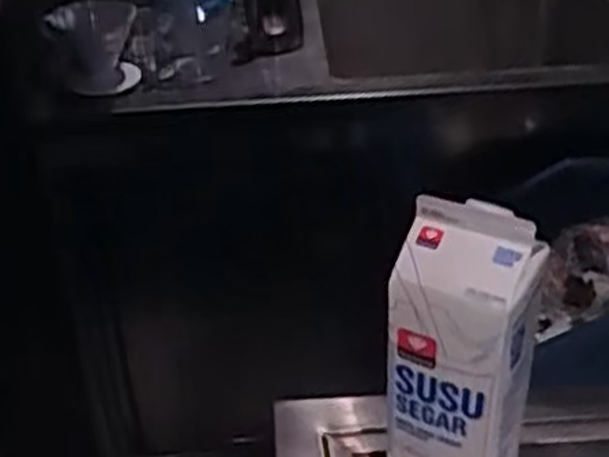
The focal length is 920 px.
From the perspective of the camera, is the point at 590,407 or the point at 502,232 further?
the point at 590,407

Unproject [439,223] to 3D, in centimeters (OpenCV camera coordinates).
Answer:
(7.8, -0.3, 53.2)

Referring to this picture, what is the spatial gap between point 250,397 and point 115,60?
734 millimetres

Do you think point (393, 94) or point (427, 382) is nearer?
point (427, 382)

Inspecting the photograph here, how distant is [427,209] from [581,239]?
735 millimetres

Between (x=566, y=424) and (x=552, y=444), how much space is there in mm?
26

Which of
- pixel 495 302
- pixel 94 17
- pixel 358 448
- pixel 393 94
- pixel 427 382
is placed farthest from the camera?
pixel 94 17

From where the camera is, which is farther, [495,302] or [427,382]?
[427,382]

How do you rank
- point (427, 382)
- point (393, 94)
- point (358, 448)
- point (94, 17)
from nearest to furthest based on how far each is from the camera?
point (427, 382), point (358, 448), point (393, 94), point (94, 17)

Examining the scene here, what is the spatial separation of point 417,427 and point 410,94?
2.457 ft

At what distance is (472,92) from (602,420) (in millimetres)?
675

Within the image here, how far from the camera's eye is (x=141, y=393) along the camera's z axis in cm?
170.6

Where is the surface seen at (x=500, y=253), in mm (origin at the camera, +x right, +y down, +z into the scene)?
(108, 14, 510)

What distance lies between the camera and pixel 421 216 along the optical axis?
0.534m

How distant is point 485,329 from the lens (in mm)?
515

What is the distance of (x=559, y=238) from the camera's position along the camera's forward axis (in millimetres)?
1200

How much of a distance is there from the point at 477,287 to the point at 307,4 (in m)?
1.539

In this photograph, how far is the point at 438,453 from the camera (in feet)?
1.931

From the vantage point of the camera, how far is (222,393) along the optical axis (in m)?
1.708

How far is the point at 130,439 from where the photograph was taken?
173.4cm

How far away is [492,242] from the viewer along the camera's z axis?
20.22 inches

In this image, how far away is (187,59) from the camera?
4.862ft

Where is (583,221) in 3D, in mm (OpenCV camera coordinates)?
(366, -8, 1217)
